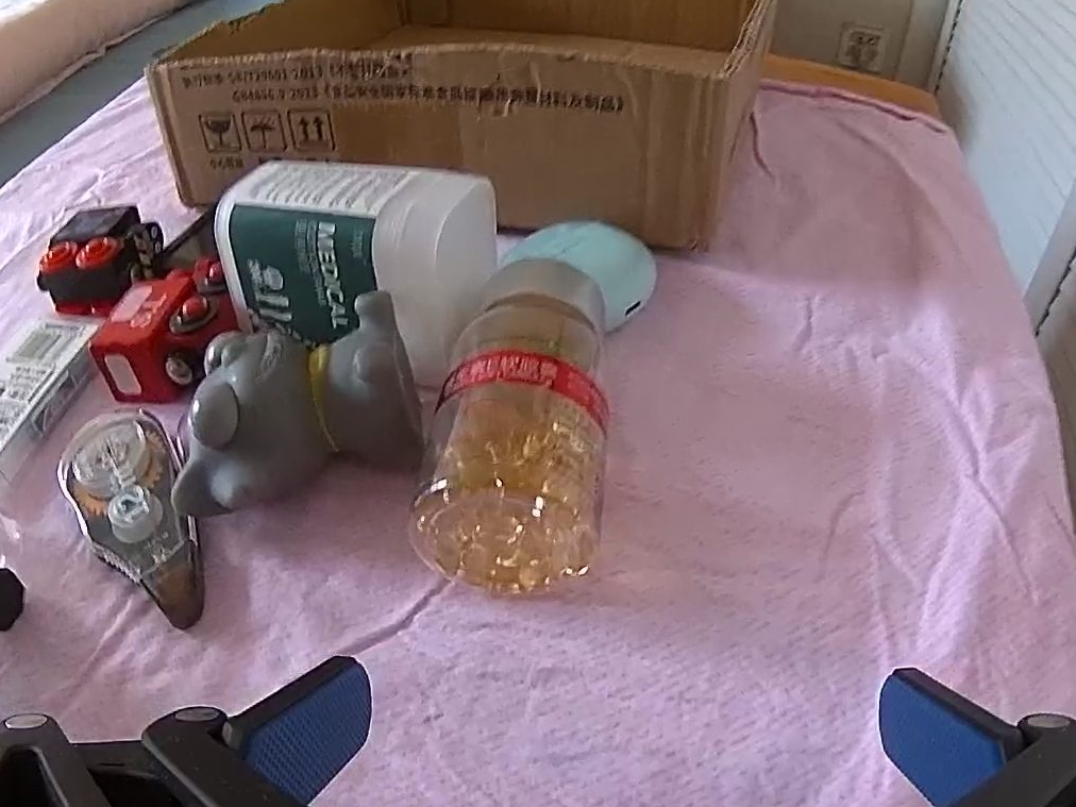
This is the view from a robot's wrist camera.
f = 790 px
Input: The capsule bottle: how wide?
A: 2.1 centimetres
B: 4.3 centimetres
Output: B
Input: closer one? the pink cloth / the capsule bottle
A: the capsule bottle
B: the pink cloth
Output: A
